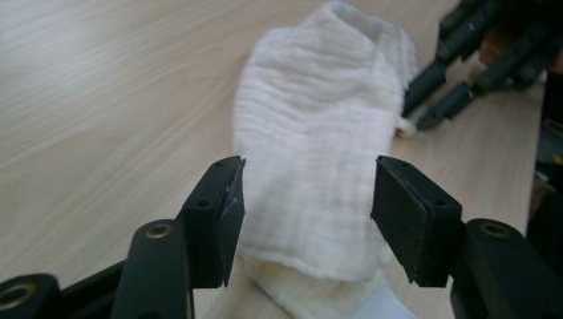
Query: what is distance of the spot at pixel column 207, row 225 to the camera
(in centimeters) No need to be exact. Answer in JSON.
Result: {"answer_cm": 7}
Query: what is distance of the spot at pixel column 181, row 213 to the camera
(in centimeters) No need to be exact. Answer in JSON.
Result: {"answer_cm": 7}
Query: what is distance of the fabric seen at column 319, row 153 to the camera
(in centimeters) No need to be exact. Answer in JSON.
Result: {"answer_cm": 18}
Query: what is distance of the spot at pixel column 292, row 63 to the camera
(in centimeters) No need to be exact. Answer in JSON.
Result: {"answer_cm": 22}
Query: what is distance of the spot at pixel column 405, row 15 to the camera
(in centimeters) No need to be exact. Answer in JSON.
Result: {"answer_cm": 33}
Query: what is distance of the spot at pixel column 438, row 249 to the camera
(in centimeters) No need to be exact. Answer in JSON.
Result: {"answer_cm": 7}
